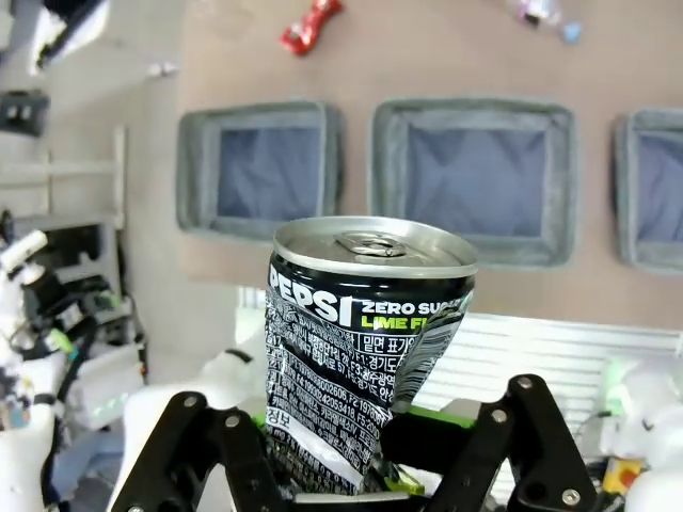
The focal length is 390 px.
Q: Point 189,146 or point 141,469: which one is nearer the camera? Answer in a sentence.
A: Of point 141,469 and point 189,146, the one nearer the lens is point 141,469.
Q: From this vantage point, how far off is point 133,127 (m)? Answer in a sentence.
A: The range from the camera to point 133,127 is 1.889 meters.
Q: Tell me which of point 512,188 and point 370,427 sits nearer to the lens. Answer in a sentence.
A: Of the two, point 512,188 and point 370,427, the one nearest the camera is point 370,427.
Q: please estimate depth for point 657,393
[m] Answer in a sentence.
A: The depth of point 657,393 is 0.510 meters.
